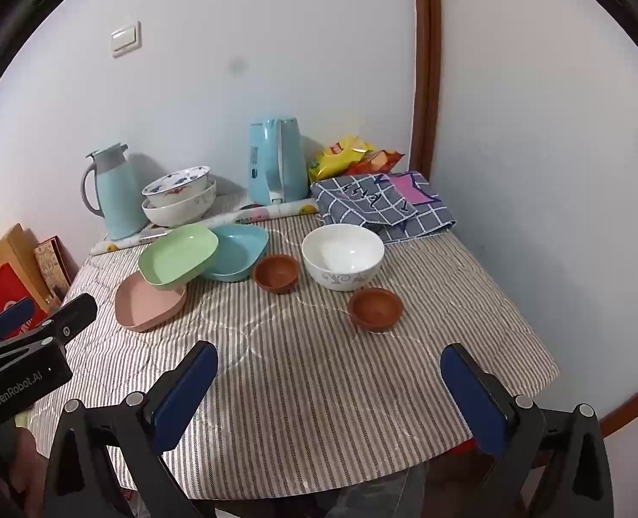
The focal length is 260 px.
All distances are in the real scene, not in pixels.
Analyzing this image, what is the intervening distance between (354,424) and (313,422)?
0.045m

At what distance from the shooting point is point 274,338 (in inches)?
13.14

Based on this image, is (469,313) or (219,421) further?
(469,313)

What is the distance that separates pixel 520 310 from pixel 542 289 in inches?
3.37

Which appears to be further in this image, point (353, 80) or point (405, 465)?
point (353, 80)

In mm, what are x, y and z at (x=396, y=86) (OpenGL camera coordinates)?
(217, 498, -611)

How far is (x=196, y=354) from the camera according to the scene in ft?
0.305

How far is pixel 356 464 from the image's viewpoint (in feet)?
0.677

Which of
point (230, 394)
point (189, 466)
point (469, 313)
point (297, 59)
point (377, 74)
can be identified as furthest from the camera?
point (377, 74)

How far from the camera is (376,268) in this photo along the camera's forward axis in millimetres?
358

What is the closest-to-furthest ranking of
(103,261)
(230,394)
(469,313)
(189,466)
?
1. (189,466)
2. (230,394)
3. (469,313)
4. (103,261)

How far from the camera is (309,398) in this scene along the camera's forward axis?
0.270 m

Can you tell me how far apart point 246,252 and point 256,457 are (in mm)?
346

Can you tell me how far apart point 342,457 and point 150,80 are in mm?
848

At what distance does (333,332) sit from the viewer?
0.339m

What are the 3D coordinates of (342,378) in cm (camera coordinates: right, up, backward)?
(2.7, -14.1, -28.8)

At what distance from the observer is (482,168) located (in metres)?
0.512

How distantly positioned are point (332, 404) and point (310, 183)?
51.1cm

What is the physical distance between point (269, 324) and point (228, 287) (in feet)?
0.355

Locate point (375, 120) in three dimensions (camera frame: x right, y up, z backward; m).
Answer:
(0.159, 0.400, -0.669)

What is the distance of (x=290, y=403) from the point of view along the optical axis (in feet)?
0.869

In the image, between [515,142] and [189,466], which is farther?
[515,142]

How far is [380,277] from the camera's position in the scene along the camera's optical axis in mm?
418
